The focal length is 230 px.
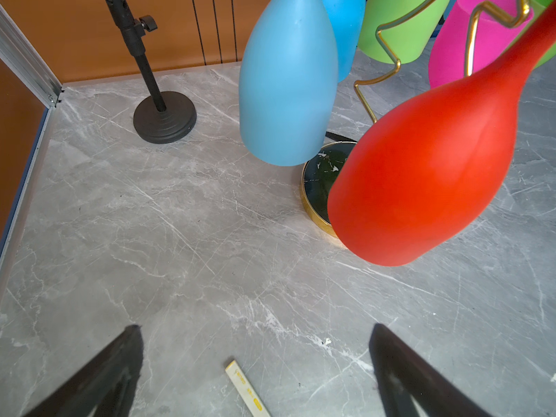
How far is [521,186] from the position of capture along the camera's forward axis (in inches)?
15.67

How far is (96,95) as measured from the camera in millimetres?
431

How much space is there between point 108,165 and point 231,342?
0.324 m

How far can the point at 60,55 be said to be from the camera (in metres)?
0.432

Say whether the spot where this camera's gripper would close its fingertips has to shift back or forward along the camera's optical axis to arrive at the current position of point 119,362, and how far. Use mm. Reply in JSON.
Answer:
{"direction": "back", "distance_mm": 24}

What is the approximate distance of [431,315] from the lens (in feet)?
1.001

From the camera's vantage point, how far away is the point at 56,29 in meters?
0.397

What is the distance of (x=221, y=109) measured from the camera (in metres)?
0.434

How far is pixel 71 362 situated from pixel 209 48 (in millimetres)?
557

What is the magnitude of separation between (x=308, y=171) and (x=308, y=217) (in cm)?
6.6

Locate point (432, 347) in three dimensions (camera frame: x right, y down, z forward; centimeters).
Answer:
(17.6, 15.1, 28.9)

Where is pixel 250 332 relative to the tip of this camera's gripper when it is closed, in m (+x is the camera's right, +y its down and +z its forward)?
(-0.026, 0.089, 0.184)

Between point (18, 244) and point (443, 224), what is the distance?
1.597ft

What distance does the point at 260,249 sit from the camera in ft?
1.060

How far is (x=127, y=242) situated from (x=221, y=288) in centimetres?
14.9

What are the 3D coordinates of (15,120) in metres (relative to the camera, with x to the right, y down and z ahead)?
(-0.478, -0.150, 0.382)

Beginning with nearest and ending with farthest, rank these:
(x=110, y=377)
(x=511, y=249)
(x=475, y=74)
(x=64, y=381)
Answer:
(x=110, y=377), (x=475, y=74), (x=64, y=381), (x=511, y=249)

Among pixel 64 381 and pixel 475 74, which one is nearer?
pixel 475 74

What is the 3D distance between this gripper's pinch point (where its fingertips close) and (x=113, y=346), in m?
0.052

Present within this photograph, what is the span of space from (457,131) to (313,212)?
23.1cm

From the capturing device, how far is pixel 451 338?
11.62 inches

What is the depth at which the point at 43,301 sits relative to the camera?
273mm

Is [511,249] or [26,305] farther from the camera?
[511,249]

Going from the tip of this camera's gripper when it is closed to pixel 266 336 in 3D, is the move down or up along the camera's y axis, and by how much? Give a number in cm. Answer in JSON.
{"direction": "down", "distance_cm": 9.3}

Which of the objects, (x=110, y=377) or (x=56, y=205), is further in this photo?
(x=56, y=205)

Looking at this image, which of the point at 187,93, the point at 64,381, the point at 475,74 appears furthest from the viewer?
the point at 187,93

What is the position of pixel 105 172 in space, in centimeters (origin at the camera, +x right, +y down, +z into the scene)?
(-28.3, -5.5, 35.8)
